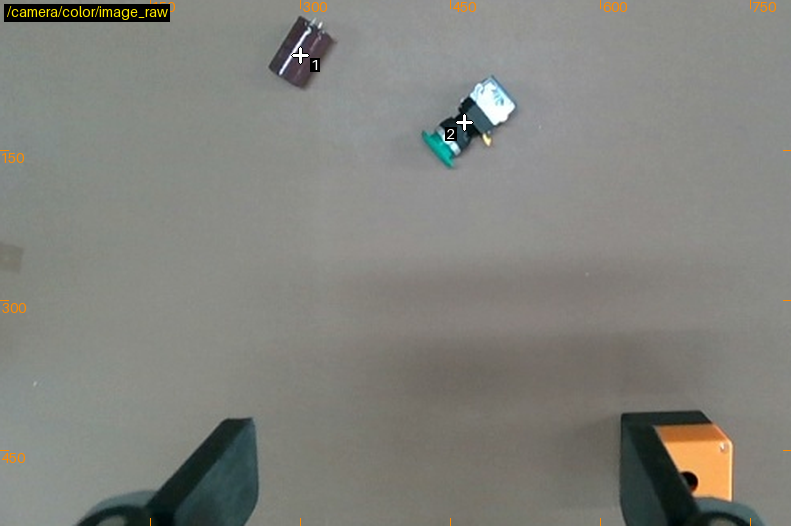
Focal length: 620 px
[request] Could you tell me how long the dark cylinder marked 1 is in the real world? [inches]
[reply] Estimated 2.2 inches.
